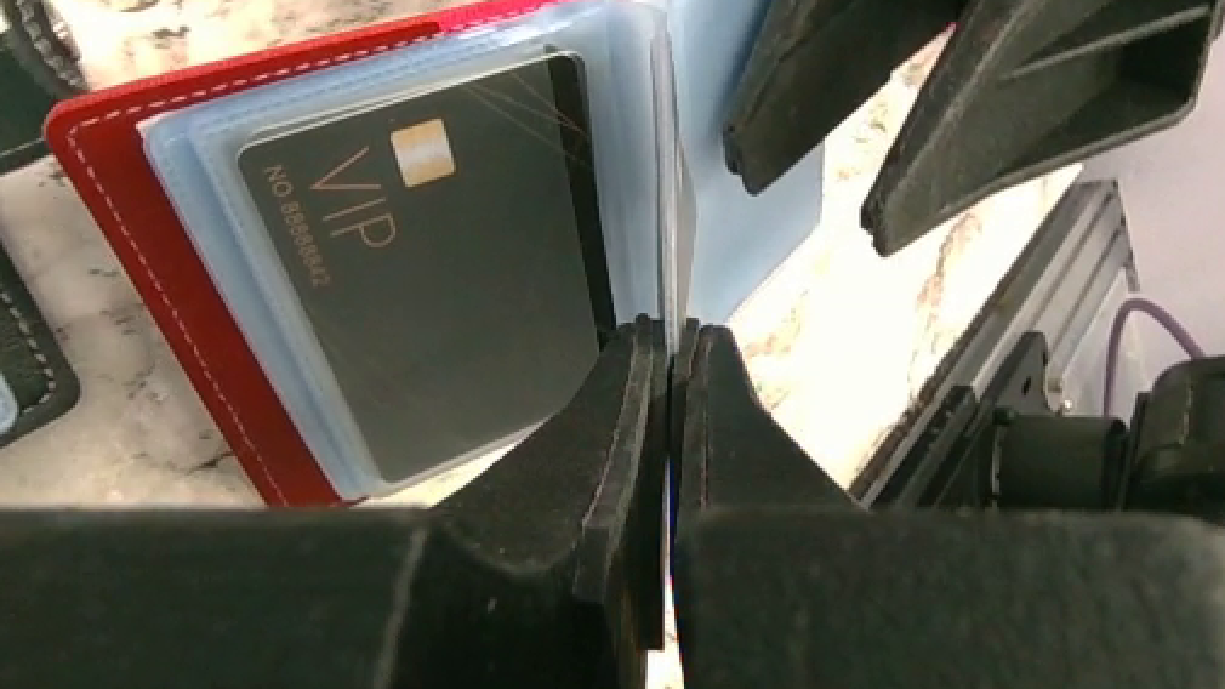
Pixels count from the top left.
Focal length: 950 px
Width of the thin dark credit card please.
5.1 cm
